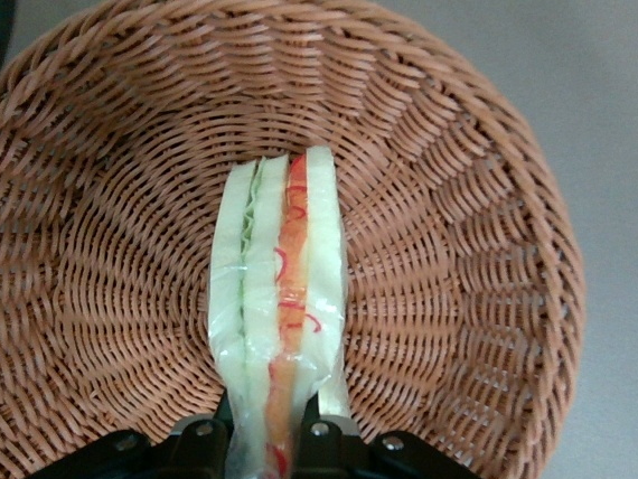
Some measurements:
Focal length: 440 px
Determine whether the point at <444, 169> is positioned at a distance of less than 89 mm from the camera. (yes/no) No.
Depth reading at the point at <376, 321>? 222 mm.
Can you tell how far the point at <519, 69> is from the camera? 226 mm.
distance camera the point at <165, 191> 220 mm.
The point at <549, 16> is how far from the camera? 224 mm.
Is the point at <551, 447> in front of the point at <19, 30>, as seen from the camera? (yes/no) Yes.
Please estimate how far the point at <549, 16> lies from the point at <376, 321>. 176 mm.
